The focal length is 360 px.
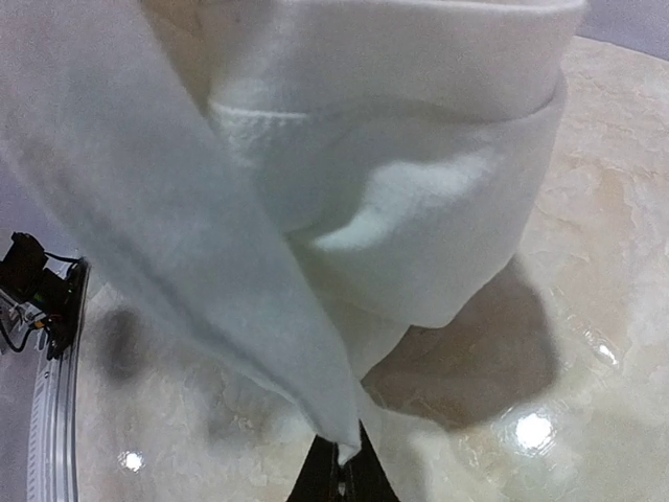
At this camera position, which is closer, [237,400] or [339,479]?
[339,479]

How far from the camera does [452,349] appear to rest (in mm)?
174

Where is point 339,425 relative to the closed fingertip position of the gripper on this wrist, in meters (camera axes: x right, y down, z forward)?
(0.000, -0.007, -0.007)

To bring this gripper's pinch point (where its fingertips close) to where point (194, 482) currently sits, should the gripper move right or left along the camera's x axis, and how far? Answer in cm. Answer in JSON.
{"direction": "left", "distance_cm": 9.3}

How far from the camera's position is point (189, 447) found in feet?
0.675

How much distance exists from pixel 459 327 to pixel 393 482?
8.7 cm

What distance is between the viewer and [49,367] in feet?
1.229

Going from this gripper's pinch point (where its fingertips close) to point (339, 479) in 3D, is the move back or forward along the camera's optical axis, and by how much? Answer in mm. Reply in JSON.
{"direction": "back", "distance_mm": 28}

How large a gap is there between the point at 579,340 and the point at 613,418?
4.3 centimetres

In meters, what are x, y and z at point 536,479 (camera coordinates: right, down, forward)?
(0.087, 0.100, 0.115)

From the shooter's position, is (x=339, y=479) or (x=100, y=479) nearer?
(x=339, y=479)

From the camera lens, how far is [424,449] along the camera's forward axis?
5.84 inches

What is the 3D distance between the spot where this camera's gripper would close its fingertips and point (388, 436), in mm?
82

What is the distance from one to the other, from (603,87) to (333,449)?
34.1 centimetres

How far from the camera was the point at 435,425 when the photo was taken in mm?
154

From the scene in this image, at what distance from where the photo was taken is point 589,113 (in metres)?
0.223

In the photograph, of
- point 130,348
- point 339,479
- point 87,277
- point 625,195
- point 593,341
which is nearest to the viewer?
point 339,479

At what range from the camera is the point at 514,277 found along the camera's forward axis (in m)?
0.181

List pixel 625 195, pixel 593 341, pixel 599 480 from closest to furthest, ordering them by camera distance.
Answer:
1. pixel 599 480
2. pixel 593 341
3. pixel 625 195

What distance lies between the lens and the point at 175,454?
8.13 inches

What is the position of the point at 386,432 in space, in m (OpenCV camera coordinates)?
(0.025, 0.092, 0.162)

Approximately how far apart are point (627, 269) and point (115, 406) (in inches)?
15.88

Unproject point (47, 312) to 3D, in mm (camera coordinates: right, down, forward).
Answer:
(-429, 93, 404)

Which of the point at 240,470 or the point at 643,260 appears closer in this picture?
the point at 643,260

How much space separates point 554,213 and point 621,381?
0.109 m

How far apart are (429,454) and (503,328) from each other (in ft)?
0.240

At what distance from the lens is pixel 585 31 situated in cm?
29.8
